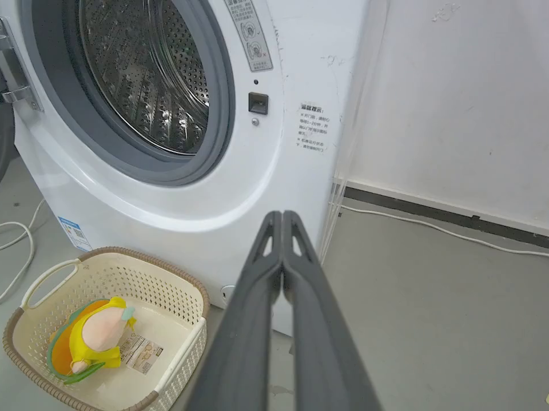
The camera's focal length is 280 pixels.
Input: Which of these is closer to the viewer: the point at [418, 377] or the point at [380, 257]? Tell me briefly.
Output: The point at [418, 377], it seems.
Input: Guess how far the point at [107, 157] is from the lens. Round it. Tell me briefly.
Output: About 0.47 m from the camera.
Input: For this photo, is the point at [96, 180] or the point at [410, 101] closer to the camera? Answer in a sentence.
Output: The point at [96, 180] is closer to the camera.
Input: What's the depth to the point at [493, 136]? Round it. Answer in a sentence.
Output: The camera is 0.67 m from the point at [493, 136].
